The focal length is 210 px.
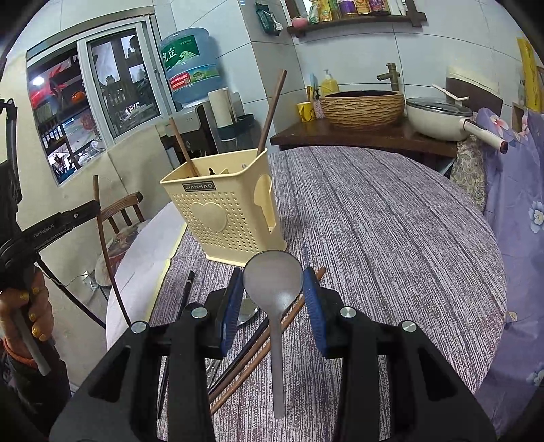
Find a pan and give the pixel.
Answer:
(439, 115)

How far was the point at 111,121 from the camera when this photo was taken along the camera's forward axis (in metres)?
0.74

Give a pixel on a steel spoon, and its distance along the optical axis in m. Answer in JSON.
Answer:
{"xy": [273, 282], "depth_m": 0.114}

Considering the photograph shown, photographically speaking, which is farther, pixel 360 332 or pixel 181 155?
pixel 181 155

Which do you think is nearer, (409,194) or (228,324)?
(228,324)

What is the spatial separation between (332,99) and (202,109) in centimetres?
53.1

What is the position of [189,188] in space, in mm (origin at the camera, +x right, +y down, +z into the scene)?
(-100, -38, 237)

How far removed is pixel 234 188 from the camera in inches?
8.26

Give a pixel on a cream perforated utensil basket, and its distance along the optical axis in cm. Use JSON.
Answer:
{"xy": [224, 210], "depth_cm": 24.1}

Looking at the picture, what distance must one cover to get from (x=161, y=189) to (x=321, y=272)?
103.1 cm

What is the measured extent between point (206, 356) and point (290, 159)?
23.45 inches

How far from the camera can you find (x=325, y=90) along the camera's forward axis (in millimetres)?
955

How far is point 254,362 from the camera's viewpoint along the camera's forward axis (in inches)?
7.32

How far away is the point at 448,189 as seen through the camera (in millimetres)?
323

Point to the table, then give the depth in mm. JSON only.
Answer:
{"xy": [390, 220], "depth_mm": 307}

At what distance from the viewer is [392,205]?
33.4cm

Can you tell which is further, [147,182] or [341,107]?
[147,182]

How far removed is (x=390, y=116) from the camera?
0.64m

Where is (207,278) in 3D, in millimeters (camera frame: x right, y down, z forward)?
(-102, 91, 307)

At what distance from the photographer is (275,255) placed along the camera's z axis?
12.1cm

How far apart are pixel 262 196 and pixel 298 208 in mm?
151
